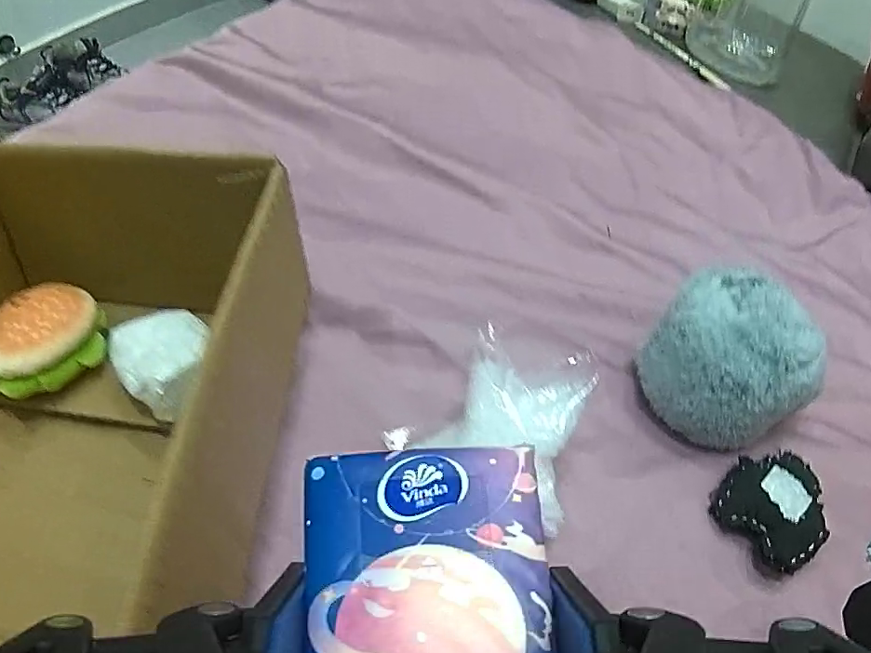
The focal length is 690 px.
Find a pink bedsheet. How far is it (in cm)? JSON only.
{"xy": [534, 168], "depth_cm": 42.3}
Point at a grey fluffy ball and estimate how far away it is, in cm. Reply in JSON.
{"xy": [731, 366], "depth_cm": 27.8}
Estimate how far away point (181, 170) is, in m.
0.257
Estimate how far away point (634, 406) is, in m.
0.324
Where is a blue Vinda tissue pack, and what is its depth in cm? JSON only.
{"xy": [432, 615], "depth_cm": 11.7}
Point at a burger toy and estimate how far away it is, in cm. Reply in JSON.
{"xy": [43, 342], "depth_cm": 26.3}
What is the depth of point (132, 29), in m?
1.279
